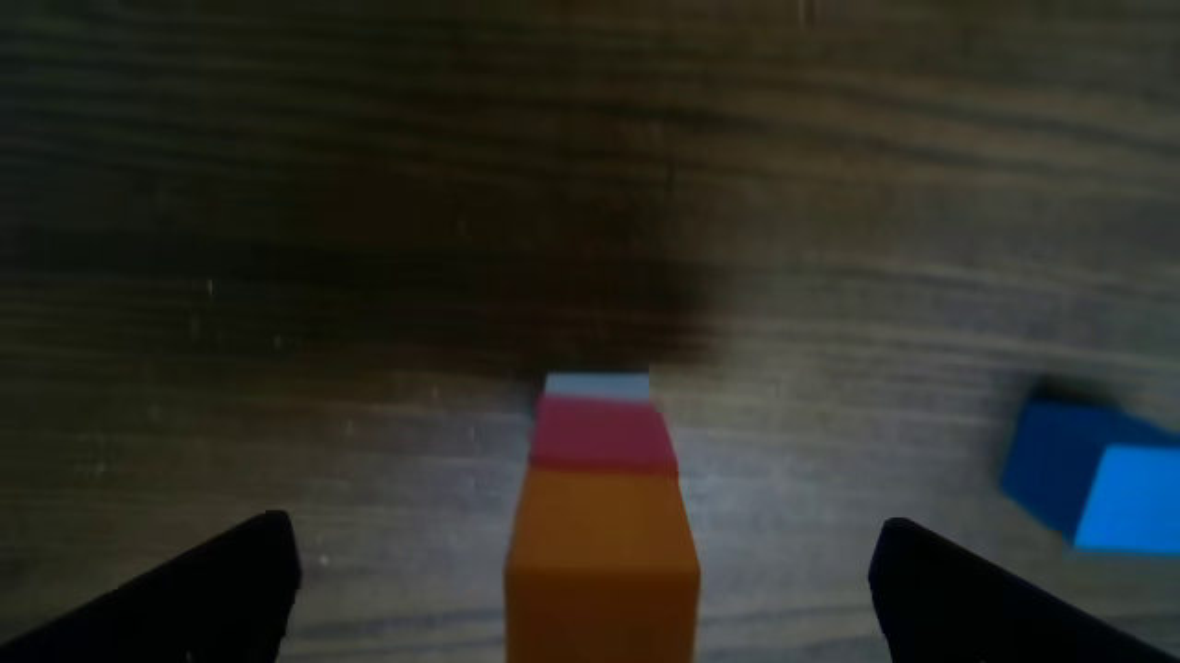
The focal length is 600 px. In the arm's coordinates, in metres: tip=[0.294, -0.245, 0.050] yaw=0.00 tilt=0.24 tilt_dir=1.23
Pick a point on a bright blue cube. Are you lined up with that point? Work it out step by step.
Bright blue cube: pixel (1088, 483)
Where the gripper would land: (578, 554)
Offset right in the image ≈ 0.115 m
Offset up in the image ≈ -0.007 m, after correcting for the viewing angle (in raw pixels, the point is above the landing spot)
Image right, in the arm's axes = (cos(yaw), sin(yaw)) = (cos(0.00), sin(0.00)) = (1.000, 0.000)
Image up, in the arm's axes = (-sin(yaw), cos(yaw)) = (0.000, 1.000)
Move = offset right * image right + offset up * image up = 0.115 * (1.000, 0.000) + (-0.007) * (0.000, 1.000) = (0.115, -0.007) m
Target = tip + move = (0.294, -0.245) + (0.115, -0.007) = (0.409, -0.252) m
Distance to move = sqrt(0.115^2 + (-0.007)^2) = 0.115 m
Lined up (within 0.02 m)? 0.115 >= 0.02, so no
